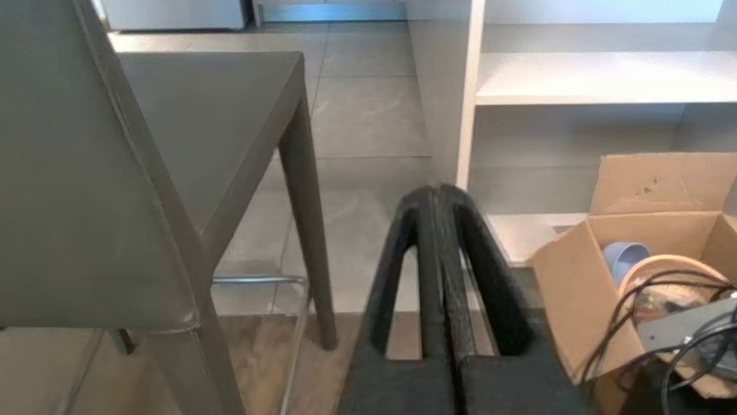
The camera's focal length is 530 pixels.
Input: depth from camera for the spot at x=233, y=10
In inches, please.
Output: 92.5 inches
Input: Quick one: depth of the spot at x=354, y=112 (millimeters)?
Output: 1722 millimeters
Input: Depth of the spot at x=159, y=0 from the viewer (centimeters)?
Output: 233.0 centimeters
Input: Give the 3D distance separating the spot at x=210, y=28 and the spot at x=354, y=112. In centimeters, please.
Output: 107.5 centimeters
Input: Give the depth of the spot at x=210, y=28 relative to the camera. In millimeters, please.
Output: 2402 millimeters
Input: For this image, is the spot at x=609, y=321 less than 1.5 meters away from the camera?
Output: yes
